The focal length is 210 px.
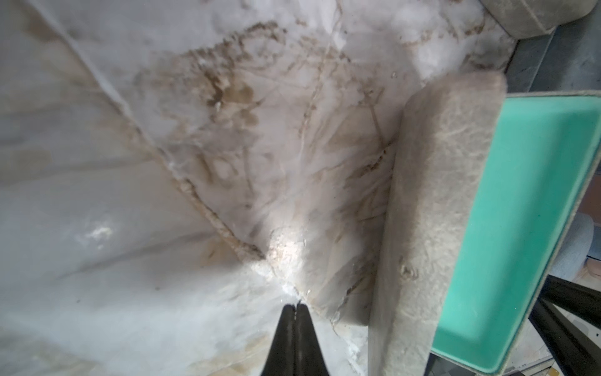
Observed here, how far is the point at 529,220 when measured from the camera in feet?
0.345

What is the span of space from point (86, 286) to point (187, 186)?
0.176 ft

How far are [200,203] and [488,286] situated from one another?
161 mm

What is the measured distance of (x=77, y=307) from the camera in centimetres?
8.5

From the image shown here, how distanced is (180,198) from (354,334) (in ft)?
0.499

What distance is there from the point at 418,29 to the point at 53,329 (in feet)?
0.682

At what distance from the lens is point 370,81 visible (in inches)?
4.20

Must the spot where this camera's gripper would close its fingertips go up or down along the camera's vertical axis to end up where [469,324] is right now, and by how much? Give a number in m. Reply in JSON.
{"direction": "down", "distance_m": 0.025}

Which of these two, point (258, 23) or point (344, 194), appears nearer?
point (258, 23)

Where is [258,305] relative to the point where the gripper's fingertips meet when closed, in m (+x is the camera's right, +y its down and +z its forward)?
(-0.022, 0.008, 0.024)

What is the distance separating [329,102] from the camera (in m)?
0.101

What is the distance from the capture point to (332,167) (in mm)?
112

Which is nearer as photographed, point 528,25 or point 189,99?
point 189,99

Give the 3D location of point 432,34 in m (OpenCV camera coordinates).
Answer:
(0.073, -0.080, 0.113)

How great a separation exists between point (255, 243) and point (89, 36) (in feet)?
0.301

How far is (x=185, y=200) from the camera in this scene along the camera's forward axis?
3.51 inches

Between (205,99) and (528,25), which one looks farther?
(528,25)

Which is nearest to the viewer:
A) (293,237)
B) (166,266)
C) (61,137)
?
(61,137)

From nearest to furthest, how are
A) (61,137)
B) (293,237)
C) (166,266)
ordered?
(61,137)
(166,266)
(293,237)

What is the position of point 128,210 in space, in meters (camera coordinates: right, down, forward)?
(-0.066, 0.005, 0.082)

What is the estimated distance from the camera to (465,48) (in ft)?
0.407

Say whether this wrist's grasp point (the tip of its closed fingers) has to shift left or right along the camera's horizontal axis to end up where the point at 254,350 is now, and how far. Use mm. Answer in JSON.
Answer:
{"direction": "left", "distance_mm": 25}

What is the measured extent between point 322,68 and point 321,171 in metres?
0.045

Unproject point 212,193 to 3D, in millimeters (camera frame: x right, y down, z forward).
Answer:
(-37, -1, 93)

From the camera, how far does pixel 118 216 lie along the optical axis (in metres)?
0.082

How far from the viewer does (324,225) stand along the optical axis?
121 millimetres

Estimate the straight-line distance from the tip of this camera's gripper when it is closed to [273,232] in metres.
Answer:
0.037
